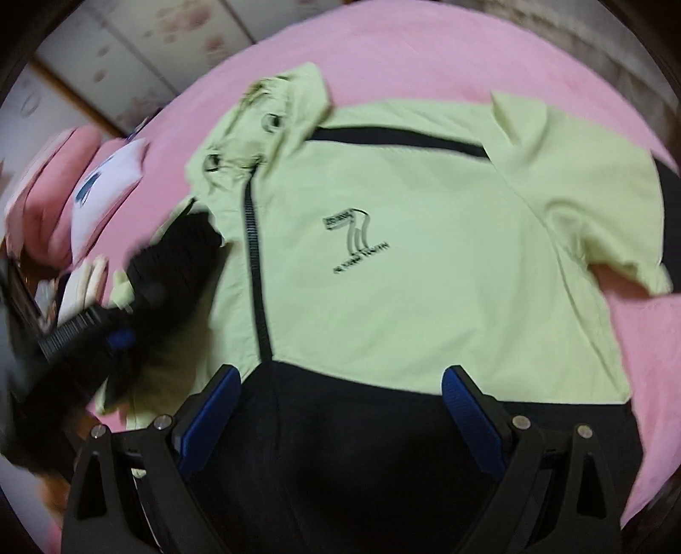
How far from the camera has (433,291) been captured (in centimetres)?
18.2

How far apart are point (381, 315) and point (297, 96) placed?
32.2cm

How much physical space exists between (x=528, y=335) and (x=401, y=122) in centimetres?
24.6

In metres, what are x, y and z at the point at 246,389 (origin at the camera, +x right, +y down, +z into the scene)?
(-0.085, 0.087, 0.213)

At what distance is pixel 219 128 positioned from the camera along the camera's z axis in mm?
369

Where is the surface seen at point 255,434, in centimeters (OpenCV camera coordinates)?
(-7.4, 12.2, 19.4)

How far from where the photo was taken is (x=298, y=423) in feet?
0.599

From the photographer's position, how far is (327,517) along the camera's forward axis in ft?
0.470

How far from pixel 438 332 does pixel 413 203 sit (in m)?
0.113

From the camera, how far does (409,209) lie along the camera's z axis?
21.2 centimetres

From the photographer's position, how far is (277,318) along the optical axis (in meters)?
0.224

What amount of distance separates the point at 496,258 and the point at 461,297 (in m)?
0.041

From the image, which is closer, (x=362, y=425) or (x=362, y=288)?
(x=362, y=425)

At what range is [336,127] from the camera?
269 millimetres

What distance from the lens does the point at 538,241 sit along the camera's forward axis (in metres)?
0.155

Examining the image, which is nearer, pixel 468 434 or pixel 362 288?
pixel 468 434

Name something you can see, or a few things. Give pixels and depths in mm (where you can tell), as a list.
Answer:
- smooth pink sheet (426, 56)
- green-and-black jacket (404, 256): 201 mm

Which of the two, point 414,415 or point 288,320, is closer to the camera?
point 414,415
